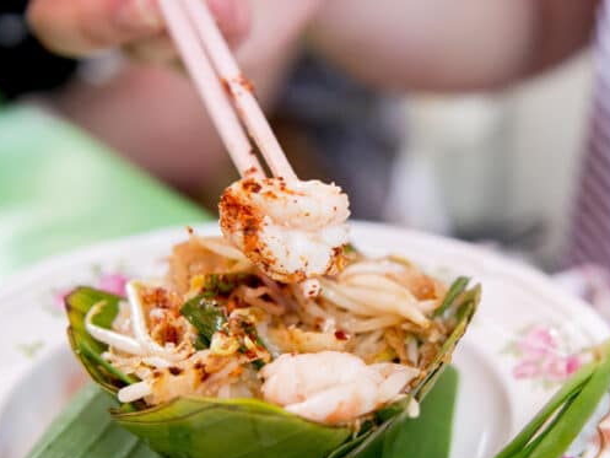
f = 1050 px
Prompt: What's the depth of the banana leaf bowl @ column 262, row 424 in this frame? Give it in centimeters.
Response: Its depth is about 29.1 centimeters.

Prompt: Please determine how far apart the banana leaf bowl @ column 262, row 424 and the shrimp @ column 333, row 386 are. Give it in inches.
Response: Just about 0.9 inches.

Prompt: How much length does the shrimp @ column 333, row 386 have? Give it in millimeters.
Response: That's around 45 millimeters.

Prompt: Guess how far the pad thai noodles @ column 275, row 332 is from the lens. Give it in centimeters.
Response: The camera is 33.1 centimeters from the pad thai noodles @ column 275, row 332.

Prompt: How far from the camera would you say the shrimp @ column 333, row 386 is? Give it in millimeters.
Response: 299 millimeters, roughly.

